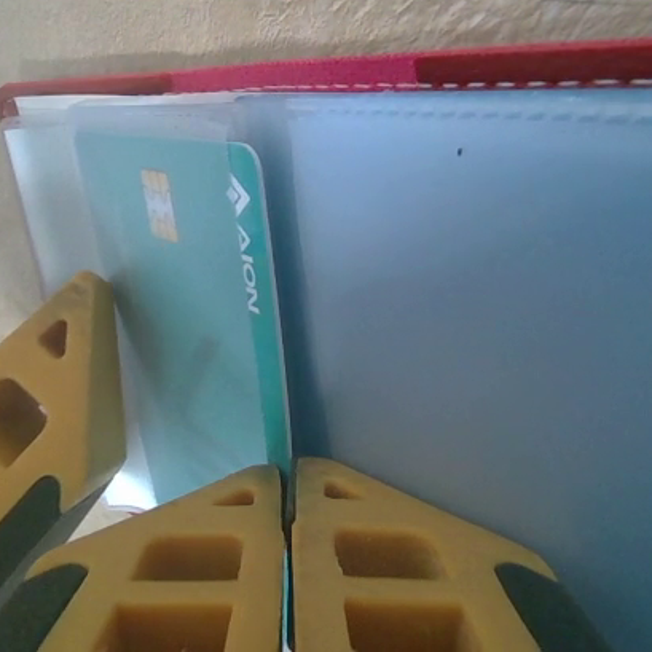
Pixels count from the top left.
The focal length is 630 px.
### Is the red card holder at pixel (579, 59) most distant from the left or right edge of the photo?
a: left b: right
a

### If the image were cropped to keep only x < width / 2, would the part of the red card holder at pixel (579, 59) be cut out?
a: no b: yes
b

